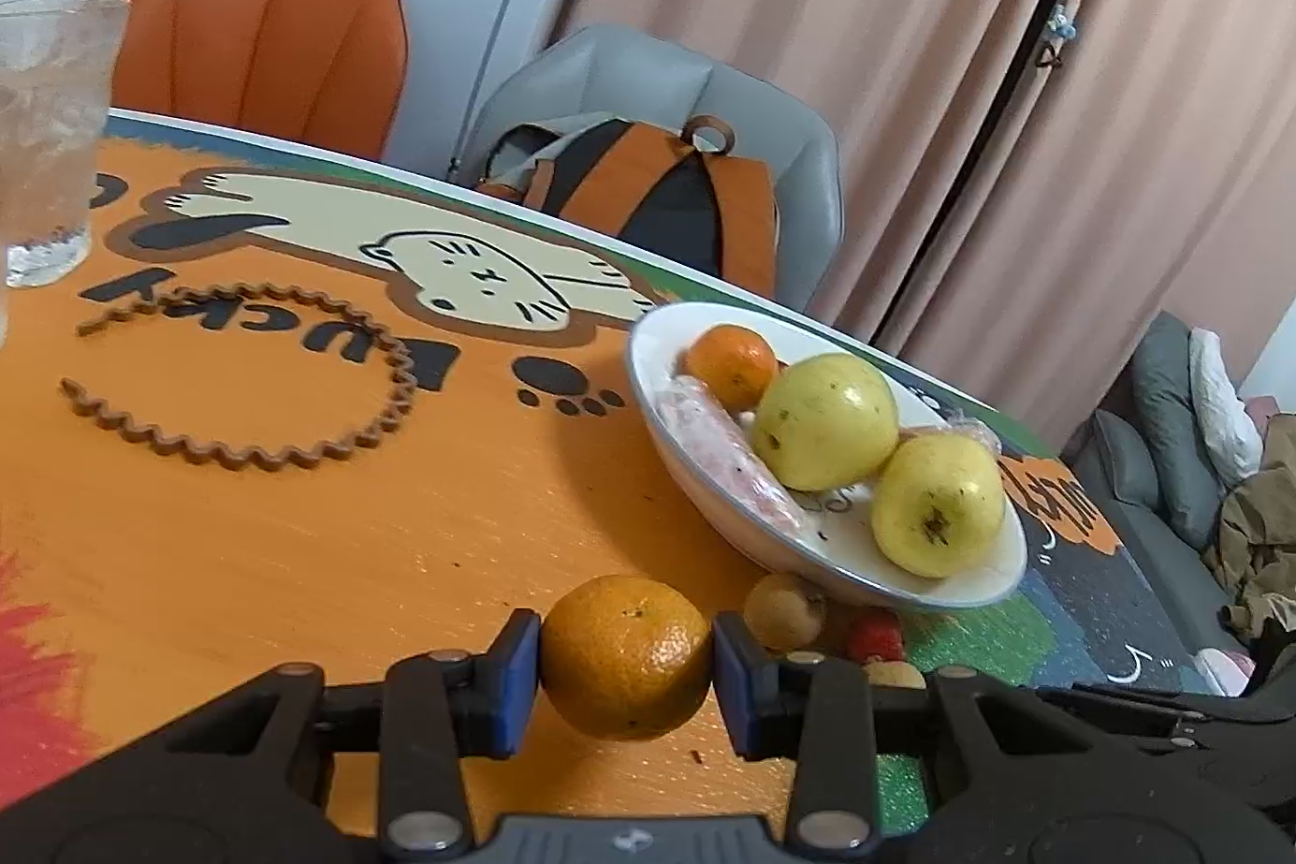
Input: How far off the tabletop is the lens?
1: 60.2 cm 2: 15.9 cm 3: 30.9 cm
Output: 2: 15.9 cm
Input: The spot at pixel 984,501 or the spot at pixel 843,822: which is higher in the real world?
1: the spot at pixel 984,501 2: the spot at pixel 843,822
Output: 2: the spot at pixel 843,822
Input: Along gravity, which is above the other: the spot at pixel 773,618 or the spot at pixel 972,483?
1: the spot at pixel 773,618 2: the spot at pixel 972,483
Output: 2: the spot at pixel 972,483
